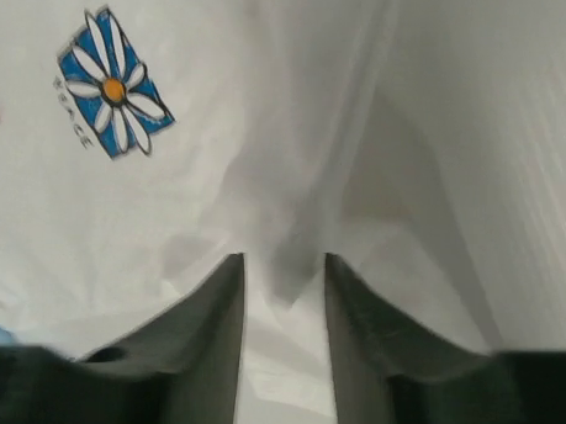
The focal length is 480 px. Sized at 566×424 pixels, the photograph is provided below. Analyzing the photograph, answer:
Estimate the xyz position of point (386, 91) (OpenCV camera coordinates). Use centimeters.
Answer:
(4.4, -5.1, 20.4)

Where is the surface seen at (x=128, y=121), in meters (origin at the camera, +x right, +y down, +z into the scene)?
(-0.094, -0.056, 0.296)

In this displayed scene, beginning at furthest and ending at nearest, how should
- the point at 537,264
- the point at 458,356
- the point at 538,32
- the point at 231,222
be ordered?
the point at 231,222 → the point at 537,264 → the point at 538,32 → the point at 458,356

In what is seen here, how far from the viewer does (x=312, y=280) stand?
0.27 meters

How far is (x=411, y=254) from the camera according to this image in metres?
0.23

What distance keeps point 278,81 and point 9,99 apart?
0.24 m

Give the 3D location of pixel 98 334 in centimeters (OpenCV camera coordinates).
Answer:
(-16.5, 11.0, 43.2)

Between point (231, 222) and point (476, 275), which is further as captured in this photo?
point (231, 222)

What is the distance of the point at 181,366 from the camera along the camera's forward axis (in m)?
0.07

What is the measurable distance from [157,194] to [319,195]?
0.12 m

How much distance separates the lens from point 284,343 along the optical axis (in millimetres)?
304

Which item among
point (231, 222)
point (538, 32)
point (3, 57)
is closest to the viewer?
point (538, 32)

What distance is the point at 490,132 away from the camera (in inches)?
7.42

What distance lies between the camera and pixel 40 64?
320 millimetres

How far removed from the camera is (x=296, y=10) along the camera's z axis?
0.690 ft

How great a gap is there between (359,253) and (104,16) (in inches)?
7.67

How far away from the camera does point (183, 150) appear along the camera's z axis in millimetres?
282

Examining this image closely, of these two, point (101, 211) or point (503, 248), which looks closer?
point (503, 248)

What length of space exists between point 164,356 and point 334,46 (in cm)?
16.9

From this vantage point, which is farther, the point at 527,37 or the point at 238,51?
the point at 238,51

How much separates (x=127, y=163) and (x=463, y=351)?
0.27 meters

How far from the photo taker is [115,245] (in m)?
0.36

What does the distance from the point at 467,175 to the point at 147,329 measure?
0.510 ft
